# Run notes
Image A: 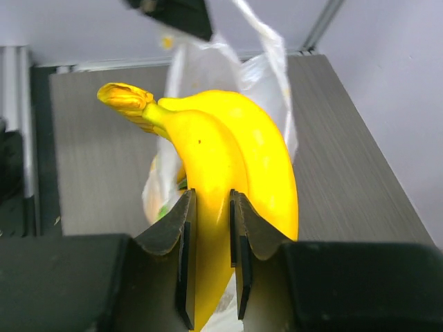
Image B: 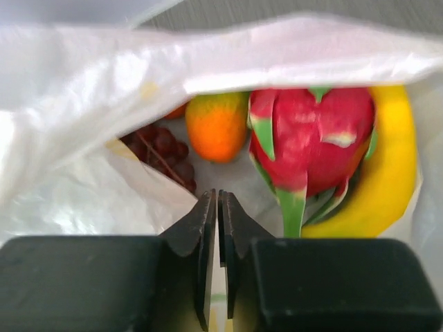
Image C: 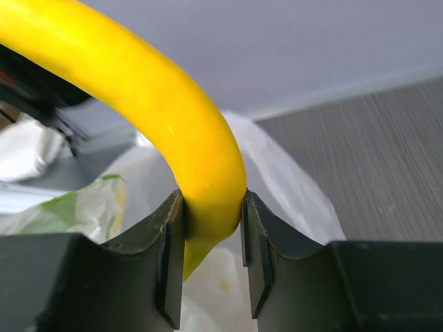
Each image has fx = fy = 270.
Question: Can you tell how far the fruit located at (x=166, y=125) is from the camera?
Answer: 109 millimetres

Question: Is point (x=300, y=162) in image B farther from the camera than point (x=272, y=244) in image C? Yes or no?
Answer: yes

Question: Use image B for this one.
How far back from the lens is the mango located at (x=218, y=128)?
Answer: 234 millimetres

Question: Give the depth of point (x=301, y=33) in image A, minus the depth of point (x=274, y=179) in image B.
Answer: 556 millimetres

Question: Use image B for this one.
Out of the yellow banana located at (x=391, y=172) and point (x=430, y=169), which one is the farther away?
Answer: point (x=430, y=169)

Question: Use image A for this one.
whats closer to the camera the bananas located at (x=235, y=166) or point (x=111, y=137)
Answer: the bananas located at (x=235, y=166)

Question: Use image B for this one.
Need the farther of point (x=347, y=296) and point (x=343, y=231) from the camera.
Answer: point (x=343, y=231)

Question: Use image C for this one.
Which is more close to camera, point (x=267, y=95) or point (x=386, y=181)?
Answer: point (x=386, y=181)

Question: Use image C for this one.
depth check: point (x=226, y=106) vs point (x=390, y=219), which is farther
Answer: point (x=226, y=106)

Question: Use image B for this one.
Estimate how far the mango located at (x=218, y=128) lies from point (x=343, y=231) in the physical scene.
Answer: 129 millimetres

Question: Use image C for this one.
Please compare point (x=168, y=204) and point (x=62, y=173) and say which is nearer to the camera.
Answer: point (x=168, y=204)

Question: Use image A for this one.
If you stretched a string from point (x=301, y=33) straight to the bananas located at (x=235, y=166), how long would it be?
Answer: 739 millimetres

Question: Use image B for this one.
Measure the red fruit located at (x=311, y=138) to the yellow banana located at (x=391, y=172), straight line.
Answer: 65 millimetres

